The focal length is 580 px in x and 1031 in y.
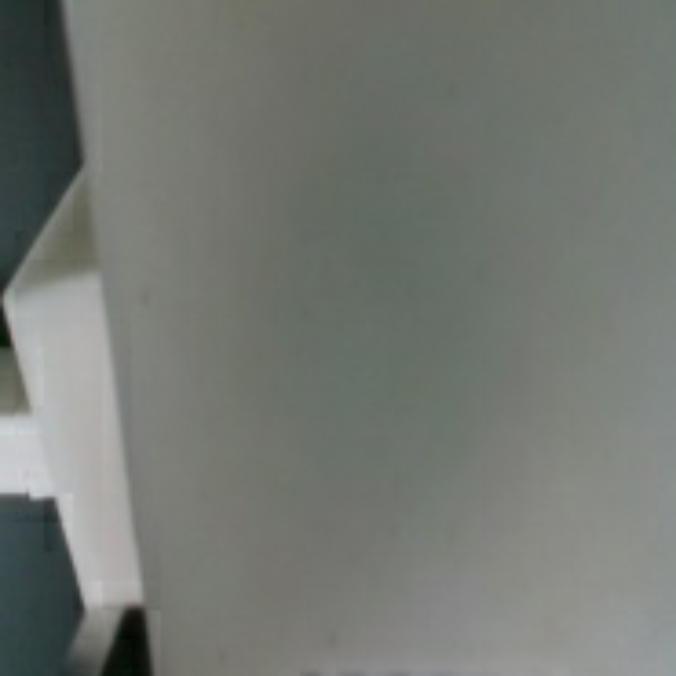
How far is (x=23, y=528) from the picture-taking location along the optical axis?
0.271m

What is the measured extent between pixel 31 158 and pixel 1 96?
15 millimetres

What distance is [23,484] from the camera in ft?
0.766

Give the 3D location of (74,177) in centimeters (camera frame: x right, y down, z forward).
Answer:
(-10.1, -3.5, 22.8)

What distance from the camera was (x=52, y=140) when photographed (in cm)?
22.5

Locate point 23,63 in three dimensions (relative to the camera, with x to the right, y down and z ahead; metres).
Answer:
(-0.114, -0.056, 0.218)

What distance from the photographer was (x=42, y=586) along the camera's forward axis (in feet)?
0.922

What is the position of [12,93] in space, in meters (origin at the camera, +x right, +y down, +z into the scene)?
(-0.119, -0.051, 0.221)

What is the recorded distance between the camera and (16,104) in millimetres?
222

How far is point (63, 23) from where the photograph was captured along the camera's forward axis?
0.700 feet

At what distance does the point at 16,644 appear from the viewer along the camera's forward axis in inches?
11.43

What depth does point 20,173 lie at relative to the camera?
229 mm

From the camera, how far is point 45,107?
0.727ft
